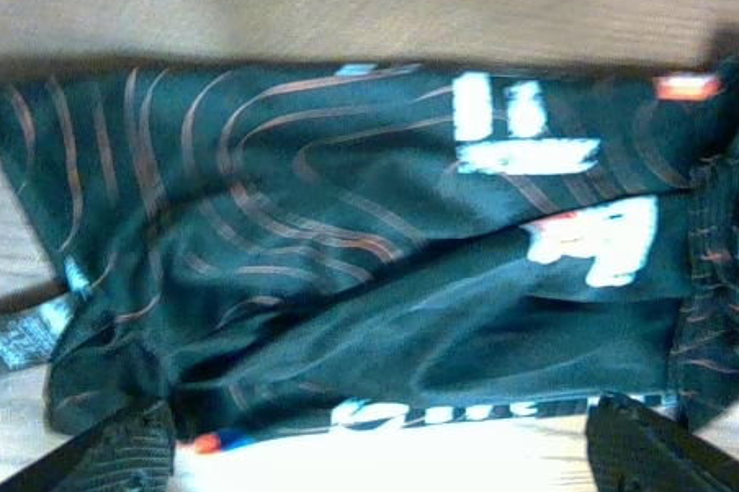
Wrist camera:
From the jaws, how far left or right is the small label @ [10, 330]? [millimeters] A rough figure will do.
left: 146
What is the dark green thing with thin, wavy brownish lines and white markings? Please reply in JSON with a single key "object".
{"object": "piece of fabric, likely a garment"}
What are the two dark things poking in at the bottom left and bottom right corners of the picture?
The gripper's fingers
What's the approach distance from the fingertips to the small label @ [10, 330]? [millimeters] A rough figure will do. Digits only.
99
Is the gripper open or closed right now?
Open
